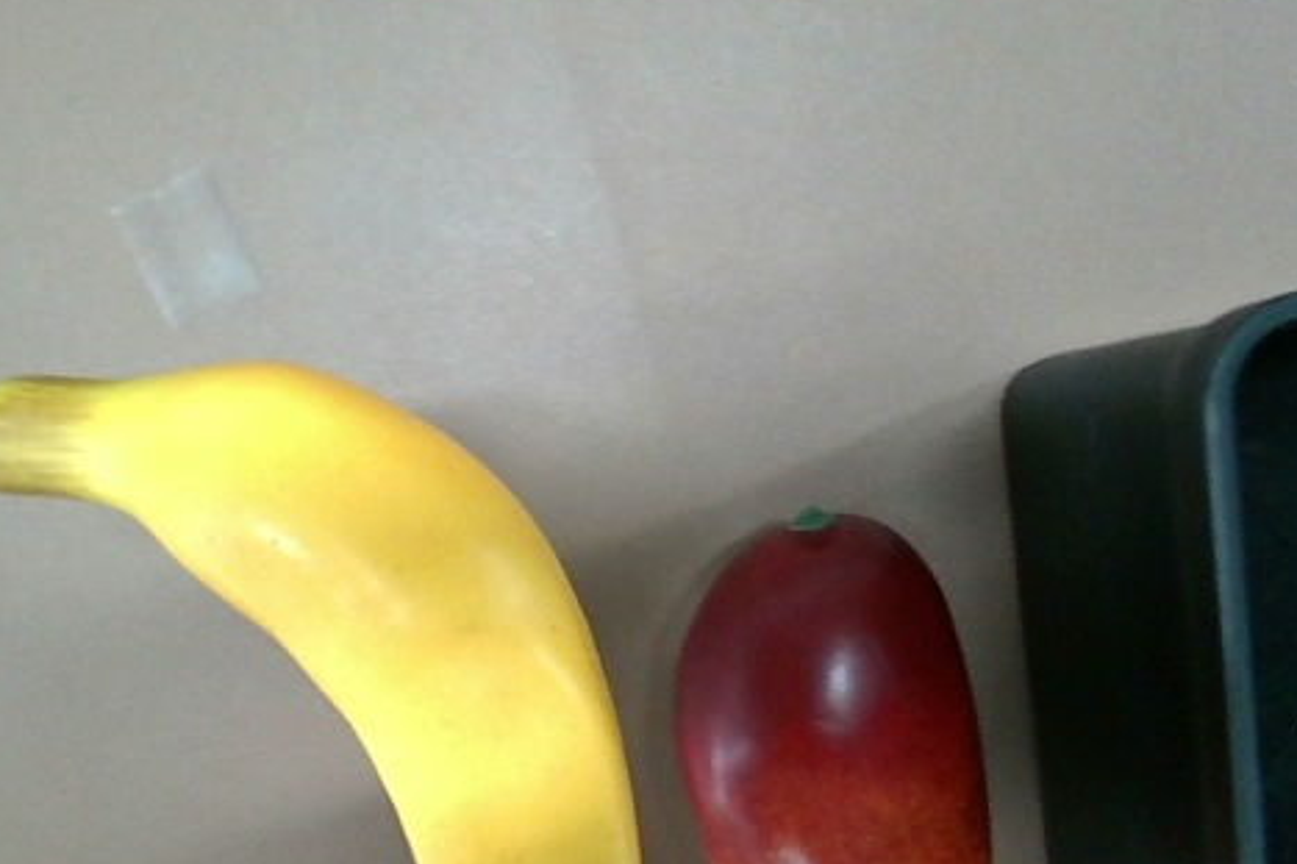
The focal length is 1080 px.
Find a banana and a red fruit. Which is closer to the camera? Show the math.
Banana: pixel (318, 504), depth ≈ 15.1 cm
Red fruit: pixel (826, 712), depth ≈ 20.5 cm
Comparison: 15.1 < 20.5
Closer to the camera: banana
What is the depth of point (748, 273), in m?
0.241
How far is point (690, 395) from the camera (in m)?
0.246
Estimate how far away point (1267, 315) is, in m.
0.151
